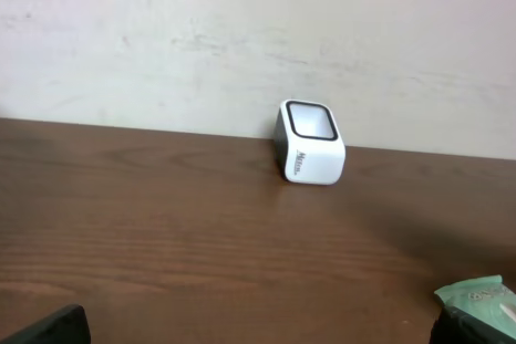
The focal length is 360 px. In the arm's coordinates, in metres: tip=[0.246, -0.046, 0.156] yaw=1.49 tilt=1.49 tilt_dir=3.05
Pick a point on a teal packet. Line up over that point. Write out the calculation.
Teal packet: pixel (481, 296)
Where the gripper would land: below the image
Error right in the image ≈ 0.249 m
Error up in the image ≈ 0.187 m
Image right, in the arm's axes = (cos(yaw), sin(yaw)) = (cos(1.49), sin(1.49)) = (0.081, 0.997)
Image up, in the arm's axes = (-sin(yaw), cos(yaw)) = (-0.997, 0.081)
Move = error right * image right + error up * image up = 0.249 * (0.081, 0.997) + 0.187 * (-0.997, 0.081) = (-0.166, 0.263) m
Target = tip + move = (0.246, -0.046) + (-0.166, 0.263) = (0.080, 0.217) m
Distance to move = sqrt((-0.166)^2 + 0.263^2) = 0.311 m
Lined up before the move (within 0.02 m)? 0.311 >= 0.02, so no
